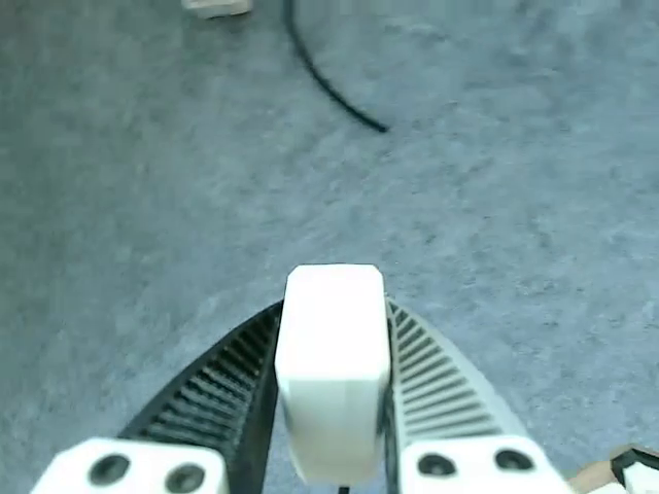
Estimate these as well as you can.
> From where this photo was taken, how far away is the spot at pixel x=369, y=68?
It's 0.232 metres away.
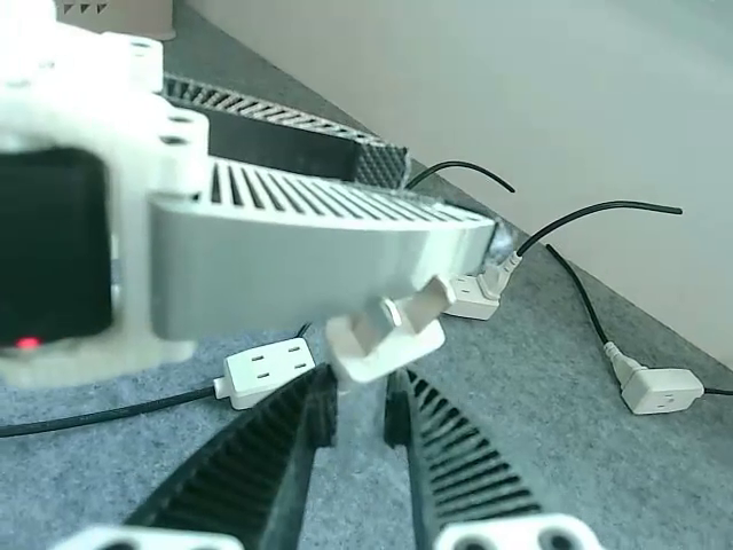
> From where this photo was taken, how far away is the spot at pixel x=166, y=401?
It's 0.276 metres away.
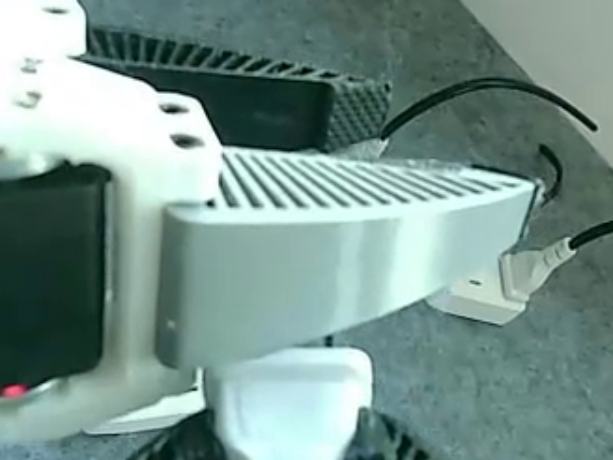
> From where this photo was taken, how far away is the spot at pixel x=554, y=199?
It's 0.472 metres away.
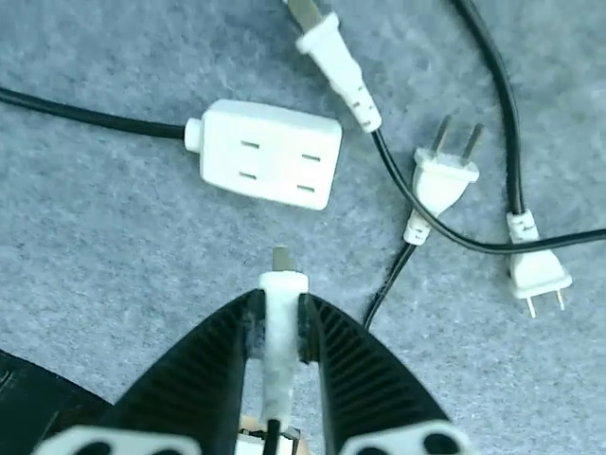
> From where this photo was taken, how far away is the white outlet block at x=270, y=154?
It's 0.155 metres away.
